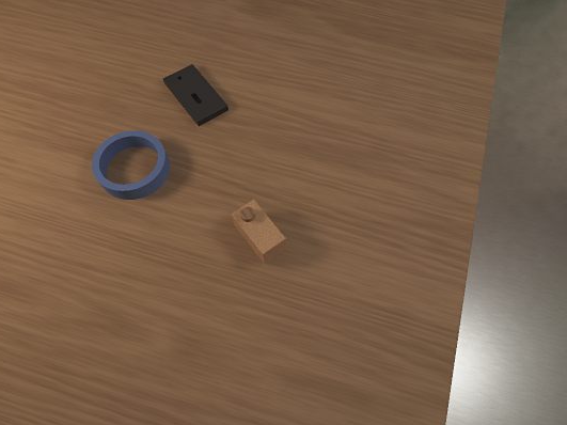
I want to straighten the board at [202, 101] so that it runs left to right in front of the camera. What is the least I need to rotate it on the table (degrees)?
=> 54°
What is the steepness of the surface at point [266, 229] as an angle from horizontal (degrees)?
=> 0°
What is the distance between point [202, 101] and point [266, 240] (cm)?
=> 25 cm
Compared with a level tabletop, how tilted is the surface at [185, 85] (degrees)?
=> 0°
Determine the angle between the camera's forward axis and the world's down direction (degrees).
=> 27°
